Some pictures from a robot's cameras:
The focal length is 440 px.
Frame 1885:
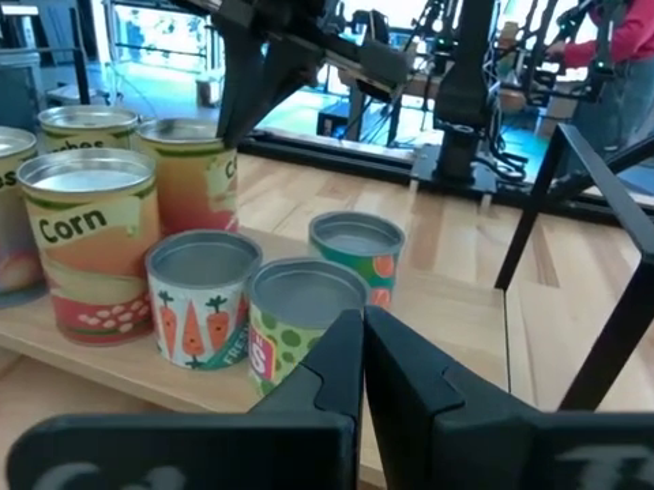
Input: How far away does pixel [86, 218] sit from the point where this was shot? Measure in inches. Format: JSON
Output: {"answer_in": 9}
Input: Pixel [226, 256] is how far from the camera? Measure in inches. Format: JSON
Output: {"answer_in": 11}
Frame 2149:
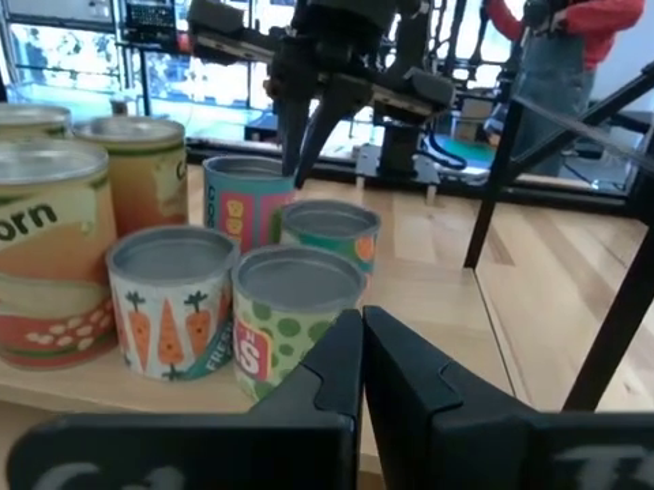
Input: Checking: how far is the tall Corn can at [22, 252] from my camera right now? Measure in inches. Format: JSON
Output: {"answer_in": 8}
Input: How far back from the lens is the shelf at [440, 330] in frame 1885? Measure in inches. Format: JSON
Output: {"answer_in": 12}
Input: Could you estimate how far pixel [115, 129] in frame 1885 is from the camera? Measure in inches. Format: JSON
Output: {"answer_in": 13}
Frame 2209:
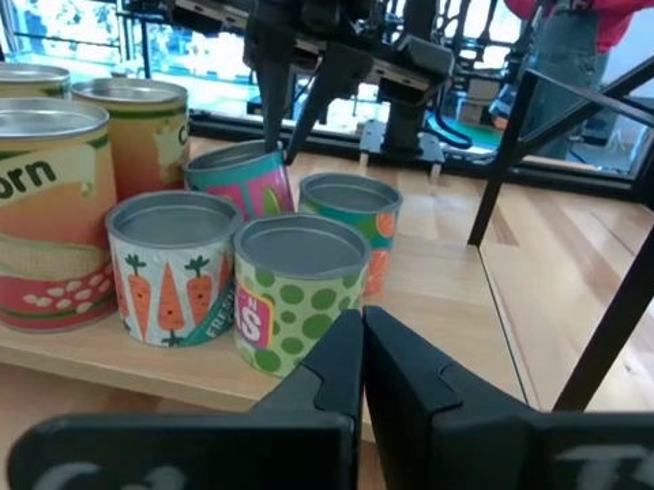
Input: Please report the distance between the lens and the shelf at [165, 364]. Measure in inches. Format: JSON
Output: {"answer_in": 8}
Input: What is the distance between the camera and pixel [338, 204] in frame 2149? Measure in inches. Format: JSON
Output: {"answer_in": 12}
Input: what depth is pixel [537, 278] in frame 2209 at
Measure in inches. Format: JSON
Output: {"answer_in": 17}
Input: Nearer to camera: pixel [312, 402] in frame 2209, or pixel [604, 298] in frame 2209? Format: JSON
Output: {"answer": "pixel [312, 402] in frame 2209"}
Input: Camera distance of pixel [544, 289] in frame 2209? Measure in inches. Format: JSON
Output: {"answer_in": 16}
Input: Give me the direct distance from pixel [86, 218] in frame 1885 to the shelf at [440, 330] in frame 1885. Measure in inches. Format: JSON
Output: {"answer_in": 9}
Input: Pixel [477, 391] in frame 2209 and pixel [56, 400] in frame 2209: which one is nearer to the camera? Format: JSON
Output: {"answer": "pixel [477, 391] in frame 2209"}
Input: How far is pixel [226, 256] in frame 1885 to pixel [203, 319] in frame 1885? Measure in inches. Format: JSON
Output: {"answer_in": 2}
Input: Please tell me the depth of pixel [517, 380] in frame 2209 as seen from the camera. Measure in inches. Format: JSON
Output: {"answer_in": 9}
